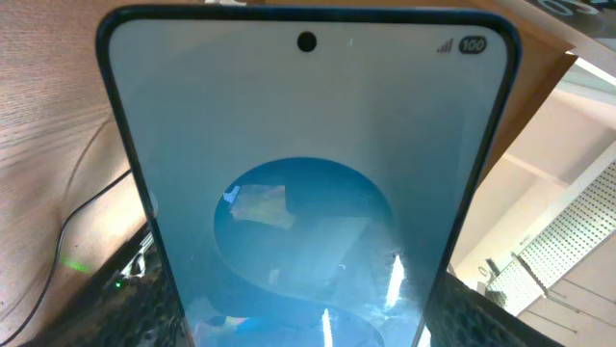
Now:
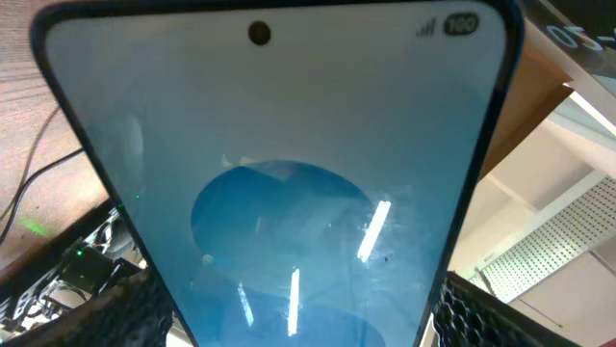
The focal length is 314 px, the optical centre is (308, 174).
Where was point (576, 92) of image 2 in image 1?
[581, 58]
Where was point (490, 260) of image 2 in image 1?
[526, 243]
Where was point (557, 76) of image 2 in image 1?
[557, 46]
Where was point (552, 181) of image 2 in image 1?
[578, 152]
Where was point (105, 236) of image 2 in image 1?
[139, 267]
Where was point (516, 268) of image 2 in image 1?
[555, 247]
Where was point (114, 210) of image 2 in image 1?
[145, 240]
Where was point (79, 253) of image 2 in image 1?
[117, 284]
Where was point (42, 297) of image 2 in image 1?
hidden
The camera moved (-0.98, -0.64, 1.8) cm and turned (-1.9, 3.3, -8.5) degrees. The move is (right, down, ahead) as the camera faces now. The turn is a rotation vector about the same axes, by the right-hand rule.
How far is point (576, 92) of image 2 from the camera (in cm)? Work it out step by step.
In image 1: (581, 58)
Lens distortion: small
Corrected for the turn = (581, 58) rotated by (1.9, -3.3, 8.5) degrees = (567, 91)
Shift in x = 567 - 576 = -9 px, too small to triangulate
Estimated depth ≈ 93.3 cm
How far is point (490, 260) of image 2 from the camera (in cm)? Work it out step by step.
In image 1: (526, 243)
Lens distortion: small
Corrected for the turn = (526, 243) rotated by (1.9, -3.3, 8.5) degrees = (488, 259)
Shift in x = 488 - 490 = -2 px, too small to triangulate
Estimated depth ≈ 307.9 cm
